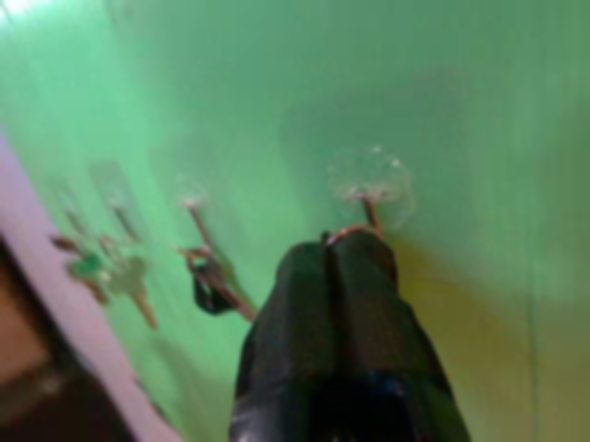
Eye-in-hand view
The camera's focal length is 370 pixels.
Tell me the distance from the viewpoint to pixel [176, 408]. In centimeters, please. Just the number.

38.8

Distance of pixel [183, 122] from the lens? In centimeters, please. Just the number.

13.9

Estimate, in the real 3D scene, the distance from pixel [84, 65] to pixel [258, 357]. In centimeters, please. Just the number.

16.6

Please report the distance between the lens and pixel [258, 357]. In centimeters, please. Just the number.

6.4

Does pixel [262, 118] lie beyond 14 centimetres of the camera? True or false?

False

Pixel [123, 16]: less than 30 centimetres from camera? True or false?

True

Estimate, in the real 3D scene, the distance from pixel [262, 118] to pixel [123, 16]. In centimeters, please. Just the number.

7.0

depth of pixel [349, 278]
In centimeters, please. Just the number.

7.9

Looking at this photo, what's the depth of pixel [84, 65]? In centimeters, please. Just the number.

16.9

